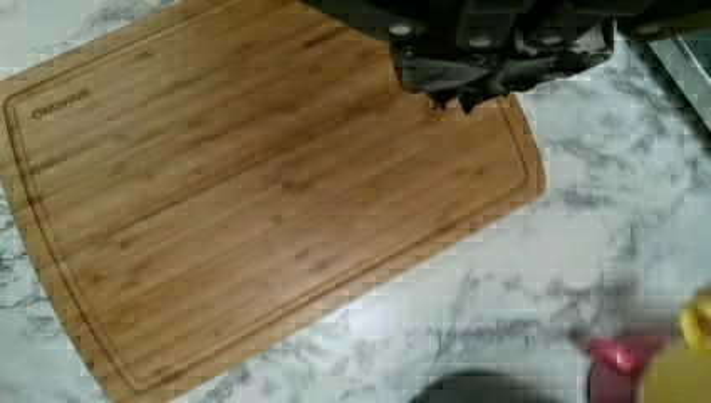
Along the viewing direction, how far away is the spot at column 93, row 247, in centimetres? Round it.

Around 41 centimetres

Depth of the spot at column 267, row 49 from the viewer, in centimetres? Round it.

Around 45 centimetres

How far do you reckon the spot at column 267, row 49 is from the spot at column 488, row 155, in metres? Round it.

Around 0.21 metres

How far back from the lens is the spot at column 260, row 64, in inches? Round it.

Around 18 inches

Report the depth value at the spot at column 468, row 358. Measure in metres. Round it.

Around 0.44 metres

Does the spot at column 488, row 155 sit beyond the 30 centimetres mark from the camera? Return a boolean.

True

